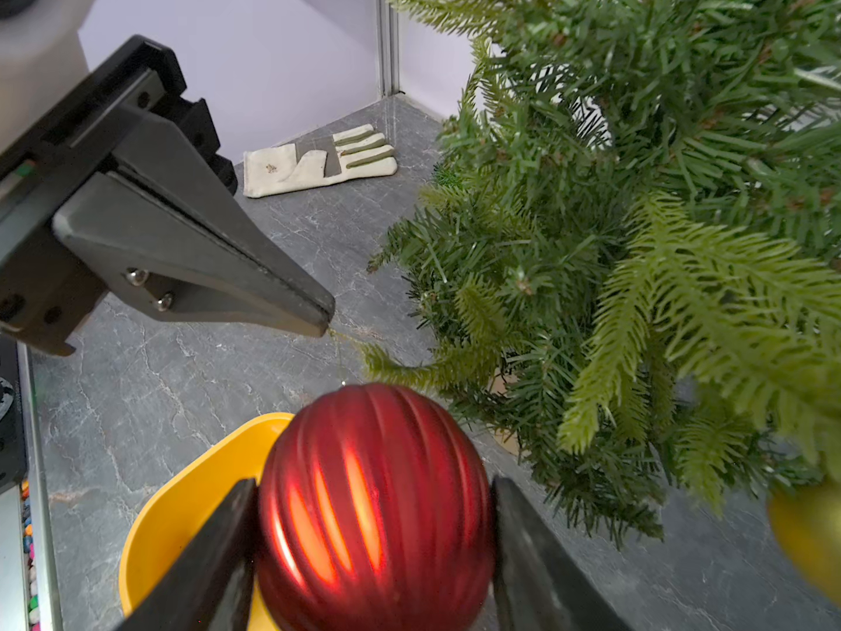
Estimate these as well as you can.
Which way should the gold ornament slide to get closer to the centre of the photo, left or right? left
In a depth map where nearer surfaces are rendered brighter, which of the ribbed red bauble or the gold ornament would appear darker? the gold ornament
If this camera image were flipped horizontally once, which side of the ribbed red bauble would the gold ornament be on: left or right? left
